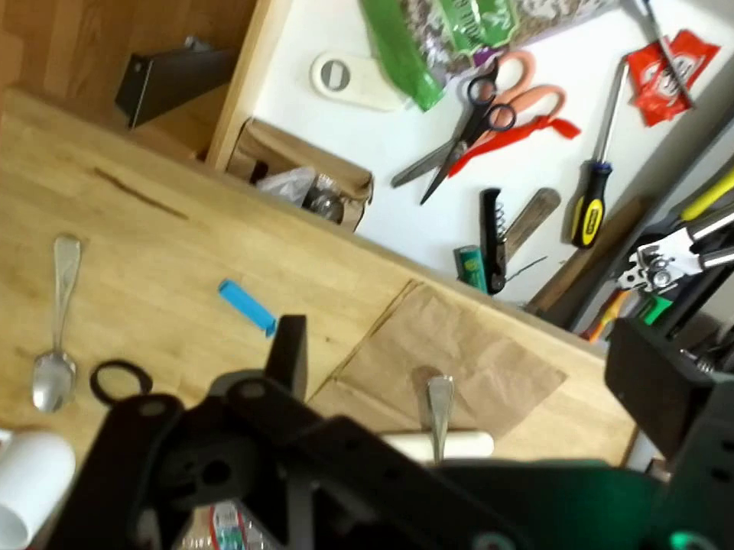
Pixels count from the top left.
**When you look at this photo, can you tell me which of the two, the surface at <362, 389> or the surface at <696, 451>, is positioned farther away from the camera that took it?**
The surface at <362, 389>.

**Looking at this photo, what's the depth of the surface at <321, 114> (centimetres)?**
49.6 cm.

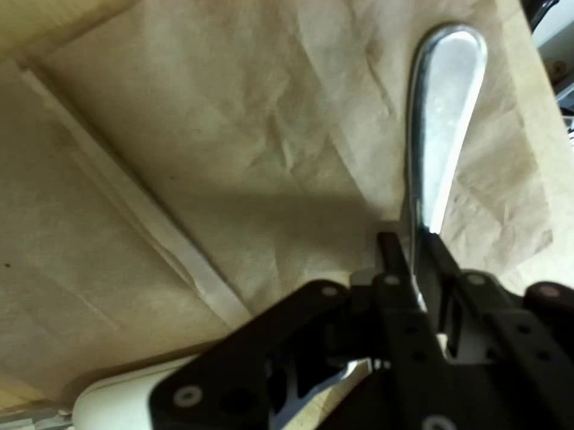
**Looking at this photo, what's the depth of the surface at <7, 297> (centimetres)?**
15.5 cm.

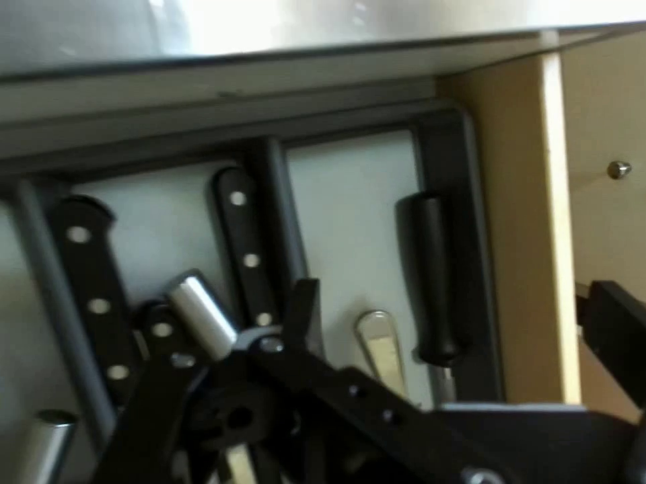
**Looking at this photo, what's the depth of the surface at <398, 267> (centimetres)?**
32.0 cm.

